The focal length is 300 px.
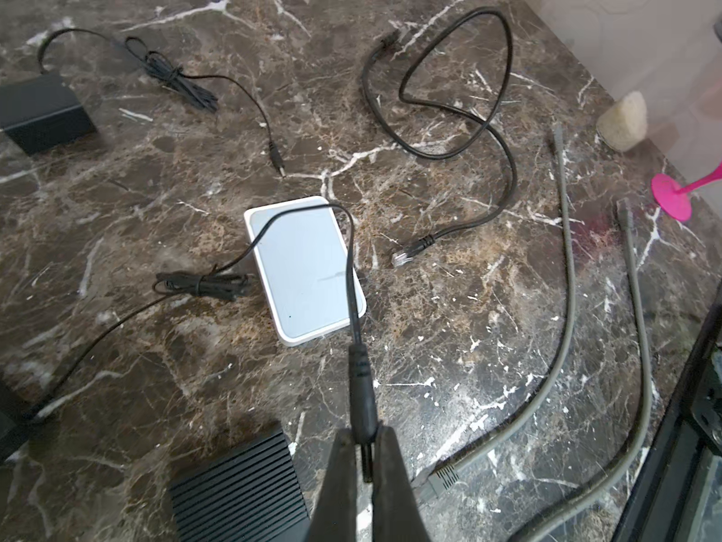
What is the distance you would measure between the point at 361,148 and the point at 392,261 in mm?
121

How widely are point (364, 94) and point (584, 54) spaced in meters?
0.49

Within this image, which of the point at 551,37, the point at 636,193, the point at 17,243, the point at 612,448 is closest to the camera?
the point at 17,243

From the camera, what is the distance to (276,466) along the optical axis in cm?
18.5

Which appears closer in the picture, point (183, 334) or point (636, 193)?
point (183, 334)

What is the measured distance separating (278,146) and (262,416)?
8.69 inches

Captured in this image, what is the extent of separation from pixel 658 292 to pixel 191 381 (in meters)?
0.51

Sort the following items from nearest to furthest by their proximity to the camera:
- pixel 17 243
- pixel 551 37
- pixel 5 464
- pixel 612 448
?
pixel 5 464
pixel 17 243
pixel 612 448
pixel 551 37

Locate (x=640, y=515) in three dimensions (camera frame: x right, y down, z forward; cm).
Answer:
(25.1, 20.5, 26.9)

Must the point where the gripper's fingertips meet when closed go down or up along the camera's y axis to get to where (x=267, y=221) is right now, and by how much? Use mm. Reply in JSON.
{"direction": "up", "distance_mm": 87}

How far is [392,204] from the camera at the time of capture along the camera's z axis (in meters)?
0.30

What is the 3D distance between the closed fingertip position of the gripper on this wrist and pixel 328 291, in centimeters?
14.6

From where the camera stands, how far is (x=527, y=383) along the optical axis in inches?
11.03

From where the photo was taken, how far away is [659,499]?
0.917 ft

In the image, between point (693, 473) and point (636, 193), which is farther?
point (636, 193)

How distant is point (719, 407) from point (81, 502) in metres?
0.56

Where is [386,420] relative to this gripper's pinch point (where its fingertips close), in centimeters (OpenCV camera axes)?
(2.0, 5.8, 14.2)

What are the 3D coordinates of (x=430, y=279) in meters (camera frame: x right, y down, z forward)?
(0.066, 0.007, 0.288)

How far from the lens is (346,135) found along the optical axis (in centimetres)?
31.8

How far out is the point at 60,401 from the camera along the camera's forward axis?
0.19 metres

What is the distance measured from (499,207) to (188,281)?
12.01 inches

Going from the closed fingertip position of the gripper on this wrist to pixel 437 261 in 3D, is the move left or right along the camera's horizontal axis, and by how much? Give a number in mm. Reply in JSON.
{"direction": "right", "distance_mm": 75}

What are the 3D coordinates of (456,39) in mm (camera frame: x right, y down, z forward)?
(135, -307, 428)

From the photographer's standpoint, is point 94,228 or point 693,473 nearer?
point 94,228

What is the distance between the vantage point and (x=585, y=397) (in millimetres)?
293

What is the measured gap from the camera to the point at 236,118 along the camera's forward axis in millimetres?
288

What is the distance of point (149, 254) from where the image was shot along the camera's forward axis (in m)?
0.23
